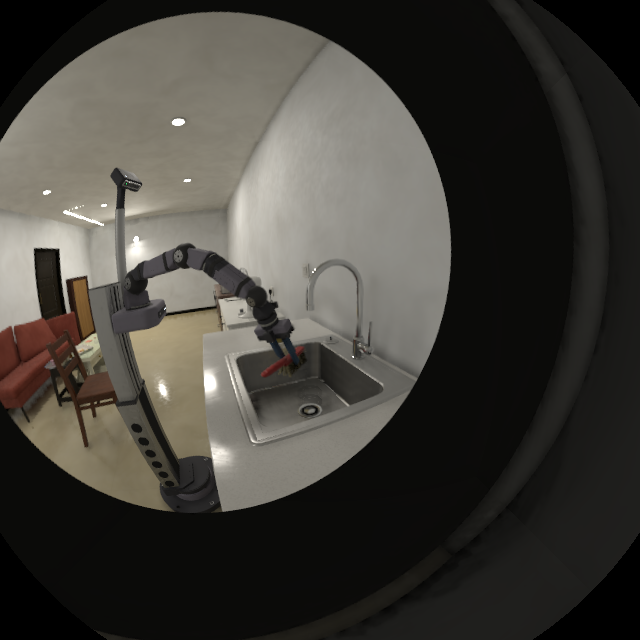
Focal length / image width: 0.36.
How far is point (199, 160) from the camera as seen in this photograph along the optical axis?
2241mm

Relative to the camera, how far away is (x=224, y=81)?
926mm

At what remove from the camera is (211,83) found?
909mm

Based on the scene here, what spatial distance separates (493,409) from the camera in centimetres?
3.7

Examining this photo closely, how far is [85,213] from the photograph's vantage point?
2.535 m

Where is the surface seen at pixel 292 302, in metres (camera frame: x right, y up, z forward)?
(-0.196, 0.125, 1.640)

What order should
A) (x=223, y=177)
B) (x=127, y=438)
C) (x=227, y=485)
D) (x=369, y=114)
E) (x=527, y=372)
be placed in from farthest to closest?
(x=223, y=177) > (x=127, y=438) > (x=369, y=114) > (x=227, y=485) > (x=527, y=372)

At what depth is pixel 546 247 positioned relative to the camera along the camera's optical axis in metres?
0.041

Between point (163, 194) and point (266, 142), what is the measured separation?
280.6 centimetres

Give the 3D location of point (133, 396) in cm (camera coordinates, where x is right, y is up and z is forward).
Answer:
(-80.5, -33.0, 73.3)

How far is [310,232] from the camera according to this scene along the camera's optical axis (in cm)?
123.4

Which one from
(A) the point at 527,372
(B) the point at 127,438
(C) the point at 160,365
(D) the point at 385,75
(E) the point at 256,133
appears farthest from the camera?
(C) the point at 160,365

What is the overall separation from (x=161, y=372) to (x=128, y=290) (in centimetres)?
228.8

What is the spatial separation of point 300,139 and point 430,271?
4.082 ft

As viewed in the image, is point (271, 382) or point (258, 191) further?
point (258, 191)

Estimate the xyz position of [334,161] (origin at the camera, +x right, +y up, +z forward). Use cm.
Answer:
(6.8, 74.2, 90.8)

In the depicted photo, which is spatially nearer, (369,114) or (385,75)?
(385,75)

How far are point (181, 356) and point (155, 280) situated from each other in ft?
11.122

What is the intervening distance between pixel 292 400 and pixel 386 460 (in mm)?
910

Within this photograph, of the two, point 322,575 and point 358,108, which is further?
point 358,108

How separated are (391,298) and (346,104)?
91.6cm

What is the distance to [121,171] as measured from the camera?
0.610 meters

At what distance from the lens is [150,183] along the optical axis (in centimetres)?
250.1
